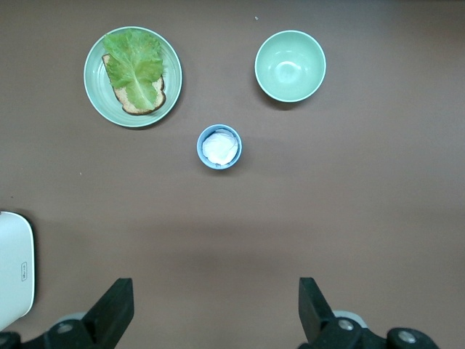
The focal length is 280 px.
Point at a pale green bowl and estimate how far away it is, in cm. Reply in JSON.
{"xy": [289, 59], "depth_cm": 57.1}
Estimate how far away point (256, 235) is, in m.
0.609
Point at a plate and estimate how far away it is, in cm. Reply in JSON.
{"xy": [99, 90], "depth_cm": 57.6}
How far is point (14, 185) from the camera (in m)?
0.608
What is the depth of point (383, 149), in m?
0.594
